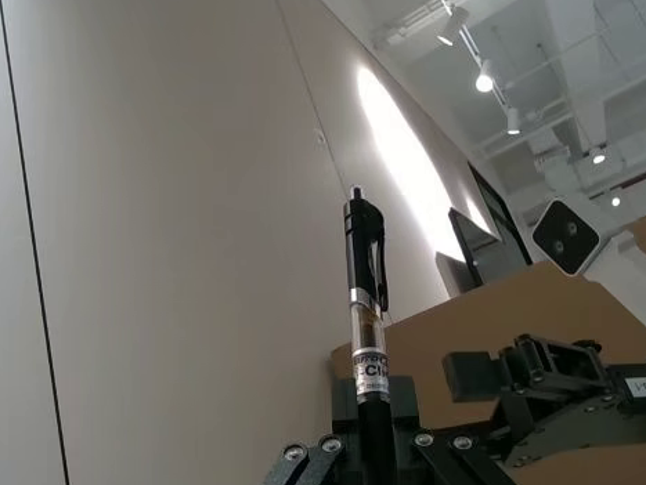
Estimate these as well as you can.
Input: Depth to pixel (56, 44), please. A rough figure will do.
Output: 16cm
Input: Depth to pixel (174, 195), please. A rough figure will do.
Output: 18cm
Input: Depth to pixel (103, 83), please. A rough figure will do.
Output: 17cm
Input: Depth to pixel (157, 359), please. A rough figure will do.
Output: 14cm
